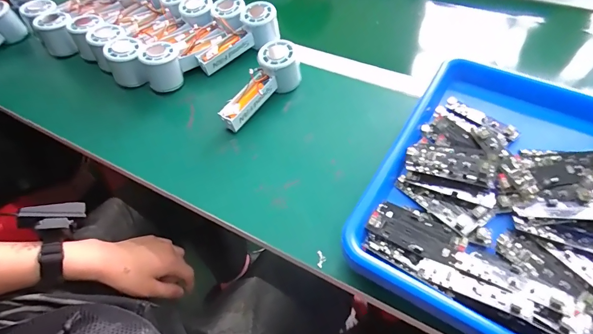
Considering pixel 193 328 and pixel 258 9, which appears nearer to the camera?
pixel 193 328

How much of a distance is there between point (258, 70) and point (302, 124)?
0.101m

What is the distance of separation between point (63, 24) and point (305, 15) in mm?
581

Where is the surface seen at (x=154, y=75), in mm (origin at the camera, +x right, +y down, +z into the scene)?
(-222, -144, 546)

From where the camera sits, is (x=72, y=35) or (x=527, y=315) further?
(x=72, y=35)

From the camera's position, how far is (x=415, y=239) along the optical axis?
351 mm

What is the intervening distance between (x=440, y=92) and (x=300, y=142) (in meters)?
0.201

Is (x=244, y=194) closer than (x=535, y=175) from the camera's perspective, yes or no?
No

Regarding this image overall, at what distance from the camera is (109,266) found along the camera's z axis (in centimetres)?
45.1

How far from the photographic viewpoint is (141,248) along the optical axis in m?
0.478

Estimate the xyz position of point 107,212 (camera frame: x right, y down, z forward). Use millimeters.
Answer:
(-292, 71, 546)

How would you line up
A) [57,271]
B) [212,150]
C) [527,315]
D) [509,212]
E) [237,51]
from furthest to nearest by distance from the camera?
[237,51]
[212,150]
[57,271]
[509,212]
[527,315]

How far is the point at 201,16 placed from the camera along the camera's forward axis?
1.909 ft

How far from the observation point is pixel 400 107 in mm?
500

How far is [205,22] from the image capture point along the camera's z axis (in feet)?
1.907

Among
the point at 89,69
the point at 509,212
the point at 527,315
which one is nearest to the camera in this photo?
the point at 527,315

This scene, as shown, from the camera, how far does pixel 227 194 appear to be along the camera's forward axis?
0.546 meters

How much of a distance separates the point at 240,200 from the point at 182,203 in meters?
0.103

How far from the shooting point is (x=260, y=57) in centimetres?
50.3

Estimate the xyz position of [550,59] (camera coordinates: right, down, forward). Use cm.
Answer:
(85.5, -36.3, 115.5)

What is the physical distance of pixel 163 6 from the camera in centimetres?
61.8

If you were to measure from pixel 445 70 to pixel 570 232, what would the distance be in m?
0.242

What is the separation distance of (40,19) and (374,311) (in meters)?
1.065
